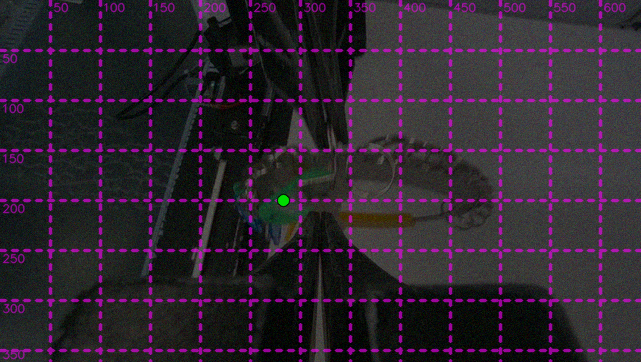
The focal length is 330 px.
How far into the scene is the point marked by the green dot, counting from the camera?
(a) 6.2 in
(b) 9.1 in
(a)
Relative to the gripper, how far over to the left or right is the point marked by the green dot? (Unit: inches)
Left by 0.7 in
